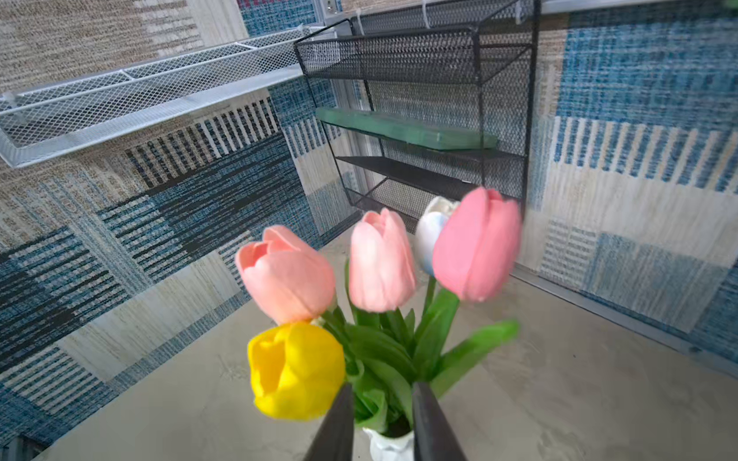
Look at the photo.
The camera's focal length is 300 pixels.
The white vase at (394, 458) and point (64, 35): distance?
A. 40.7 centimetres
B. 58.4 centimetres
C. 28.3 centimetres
B
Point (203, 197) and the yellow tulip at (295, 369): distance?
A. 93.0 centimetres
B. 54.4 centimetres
B
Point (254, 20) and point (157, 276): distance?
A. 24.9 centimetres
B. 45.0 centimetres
B
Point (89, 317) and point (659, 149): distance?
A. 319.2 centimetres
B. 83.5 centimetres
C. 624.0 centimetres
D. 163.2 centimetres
B
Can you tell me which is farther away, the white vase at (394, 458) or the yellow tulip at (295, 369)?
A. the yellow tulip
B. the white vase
B
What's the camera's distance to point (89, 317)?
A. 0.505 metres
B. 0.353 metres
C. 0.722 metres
A
